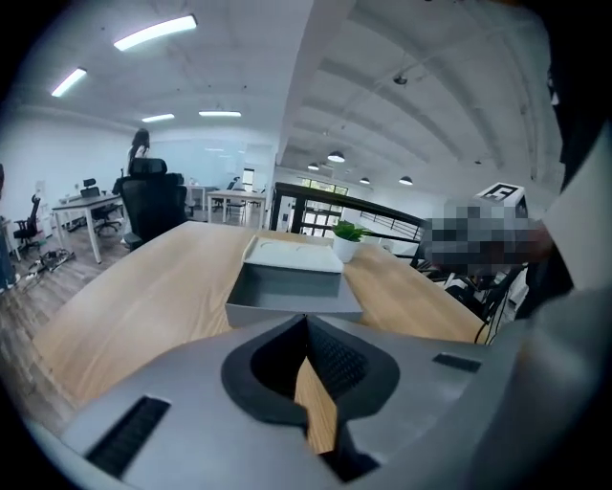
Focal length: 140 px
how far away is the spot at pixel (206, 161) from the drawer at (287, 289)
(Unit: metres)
5.928
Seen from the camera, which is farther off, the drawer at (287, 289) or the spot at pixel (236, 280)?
drawer at (287, 289)
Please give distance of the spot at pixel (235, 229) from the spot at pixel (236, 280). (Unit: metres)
0.524
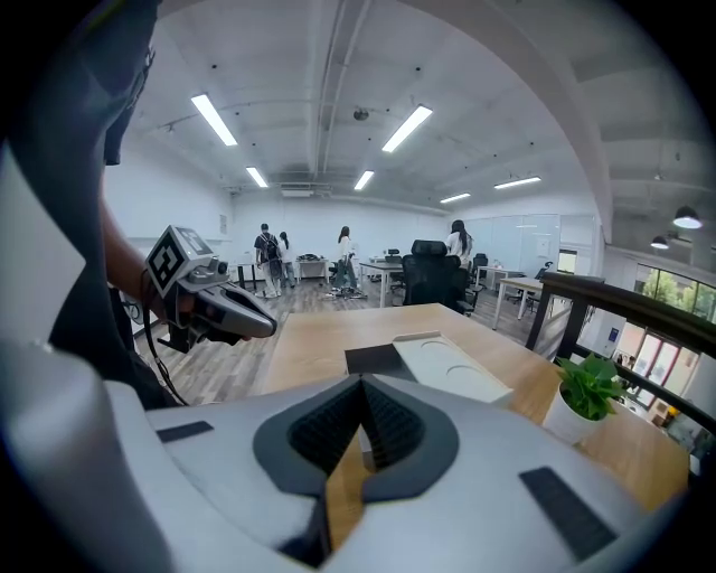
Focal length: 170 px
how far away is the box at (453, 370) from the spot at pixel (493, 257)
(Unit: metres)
5.978
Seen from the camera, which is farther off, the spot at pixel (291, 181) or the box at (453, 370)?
spot at pixel (291, 181)
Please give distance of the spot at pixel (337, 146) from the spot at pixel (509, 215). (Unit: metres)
5.239
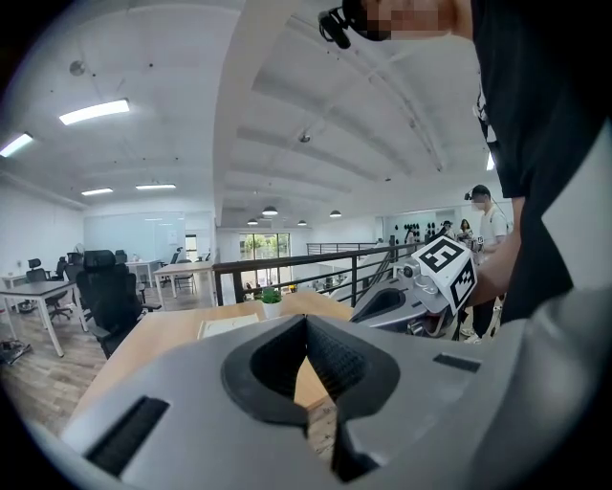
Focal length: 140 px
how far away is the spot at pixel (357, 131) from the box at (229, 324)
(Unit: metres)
4.083
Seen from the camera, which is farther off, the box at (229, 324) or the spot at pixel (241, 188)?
spot at pixel (241, 188)
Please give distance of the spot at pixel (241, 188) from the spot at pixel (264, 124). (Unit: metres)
3.258
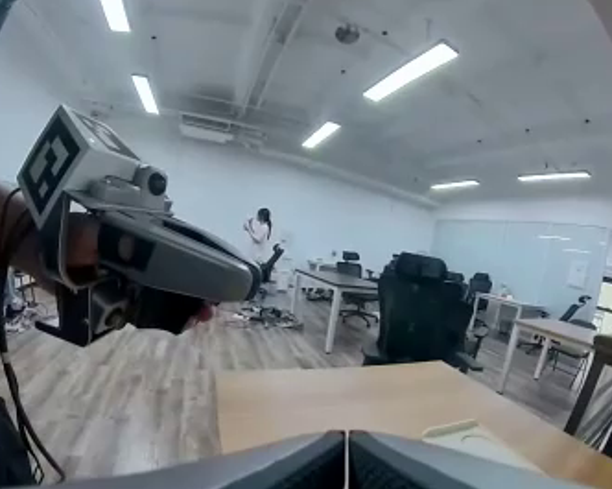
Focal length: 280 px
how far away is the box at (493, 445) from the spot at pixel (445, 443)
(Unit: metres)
0.098
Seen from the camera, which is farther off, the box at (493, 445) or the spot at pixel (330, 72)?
spot at pixel (330, 72)
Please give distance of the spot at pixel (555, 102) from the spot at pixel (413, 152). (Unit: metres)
3.034
